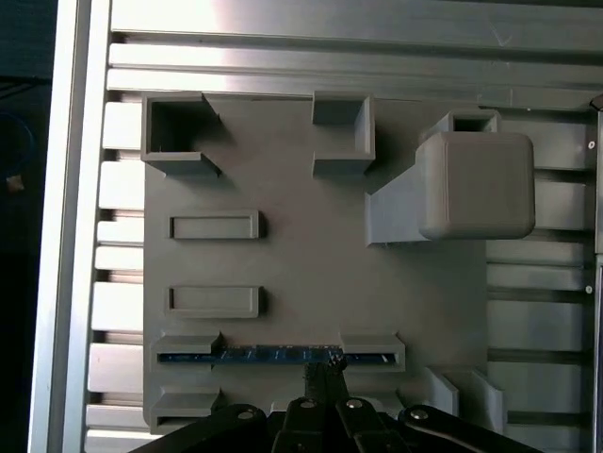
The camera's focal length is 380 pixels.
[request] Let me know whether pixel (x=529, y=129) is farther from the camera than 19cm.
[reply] yes
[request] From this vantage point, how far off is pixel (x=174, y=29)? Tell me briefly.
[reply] Around 25cm.
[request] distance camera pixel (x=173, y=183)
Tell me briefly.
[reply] Depth: 24cm.
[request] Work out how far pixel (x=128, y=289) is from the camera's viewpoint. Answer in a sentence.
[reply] It's about 24cm away.
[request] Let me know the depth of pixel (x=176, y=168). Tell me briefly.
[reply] About 22cm.
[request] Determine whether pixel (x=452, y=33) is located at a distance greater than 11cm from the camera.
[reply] yes
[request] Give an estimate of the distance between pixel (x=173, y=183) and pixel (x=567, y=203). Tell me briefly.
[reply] Close to 26cm.
